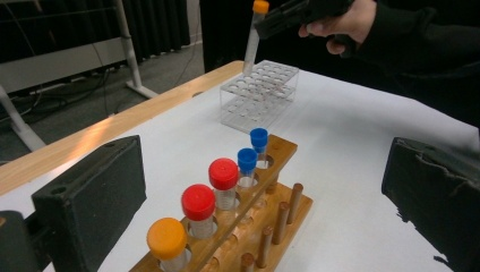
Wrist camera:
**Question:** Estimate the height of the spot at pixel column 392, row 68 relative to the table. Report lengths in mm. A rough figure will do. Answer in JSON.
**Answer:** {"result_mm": 125}

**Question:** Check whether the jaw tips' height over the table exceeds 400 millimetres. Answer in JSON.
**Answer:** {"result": false}

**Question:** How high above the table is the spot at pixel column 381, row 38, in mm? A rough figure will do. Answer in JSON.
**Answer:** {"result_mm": 164}

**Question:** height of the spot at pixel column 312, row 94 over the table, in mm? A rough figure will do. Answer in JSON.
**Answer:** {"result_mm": 0}

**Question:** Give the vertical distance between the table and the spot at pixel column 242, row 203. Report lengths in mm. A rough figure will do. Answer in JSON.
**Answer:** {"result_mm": 85}

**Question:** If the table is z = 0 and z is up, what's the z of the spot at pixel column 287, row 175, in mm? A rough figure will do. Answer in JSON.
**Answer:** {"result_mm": 0}

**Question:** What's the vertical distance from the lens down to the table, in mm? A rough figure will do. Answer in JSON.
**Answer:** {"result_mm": 253}

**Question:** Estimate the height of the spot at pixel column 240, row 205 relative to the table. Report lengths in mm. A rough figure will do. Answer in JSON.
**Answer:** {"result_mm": 85}

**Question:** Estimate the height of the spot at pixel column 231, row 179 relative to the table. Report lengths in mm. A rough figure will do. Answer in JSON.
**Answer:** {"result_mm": 130}

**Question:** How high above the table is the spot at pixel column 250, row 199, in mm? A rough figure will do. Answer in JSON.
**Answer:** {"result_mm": 86}

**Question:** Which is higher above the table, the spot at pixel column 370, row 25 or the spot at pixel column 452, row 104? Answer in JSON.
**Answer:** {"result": "spot at pixel column 370, row 25"}

